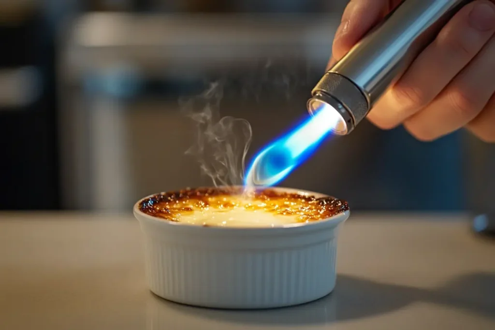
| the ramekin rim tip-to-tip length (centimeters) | 9.0 |
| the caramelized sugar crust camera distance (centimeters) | 49.1 |
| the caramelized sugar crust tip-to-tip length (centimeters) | 9.8 |
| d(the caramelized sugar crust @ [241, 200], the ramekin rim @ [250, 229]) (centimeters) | 6.9 |
